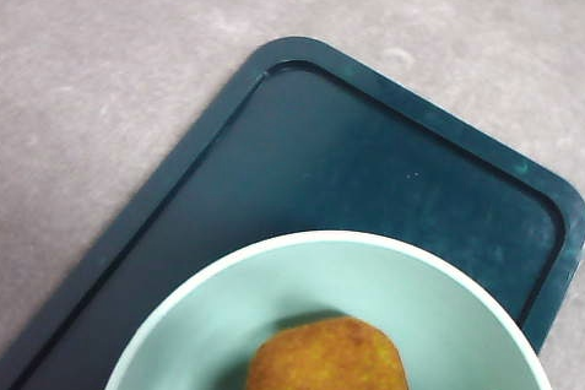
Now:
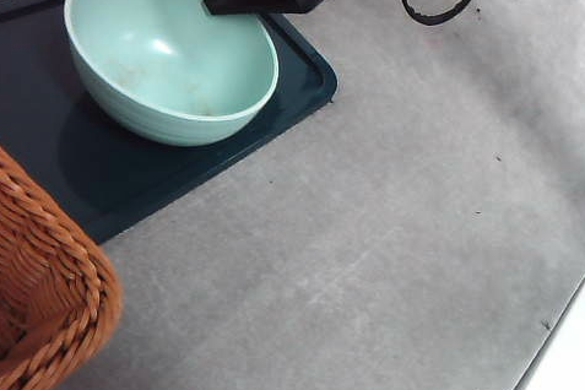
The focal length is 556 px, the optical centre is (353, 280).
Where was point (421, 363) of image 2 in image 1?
out of view
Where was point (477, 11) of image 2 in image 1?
out of view
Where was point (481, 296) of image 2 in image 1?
out of view
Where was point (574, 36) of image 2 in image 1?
out of view
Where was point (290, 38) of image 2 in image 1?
[476, 153]
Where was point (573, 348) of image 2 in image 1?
out of view
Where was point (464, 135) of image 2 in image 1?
out of view
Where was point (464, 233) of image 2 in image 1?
out of view
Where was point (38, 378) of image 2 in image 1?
out of view
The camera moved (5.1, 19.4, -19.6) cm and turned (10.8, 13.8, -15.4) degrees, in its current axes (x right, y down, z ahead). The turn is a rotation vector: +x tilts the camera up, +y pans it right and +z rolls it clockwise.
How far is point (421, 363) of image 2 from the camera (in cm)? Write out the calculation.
In image 1: out of view, so can't triangulate
Depth ≈ 38.0 cm
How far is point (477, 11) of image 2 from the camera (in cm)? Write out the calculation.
In image 1: out of view, so can't triangulate
Depth ≈ 60.3 cm
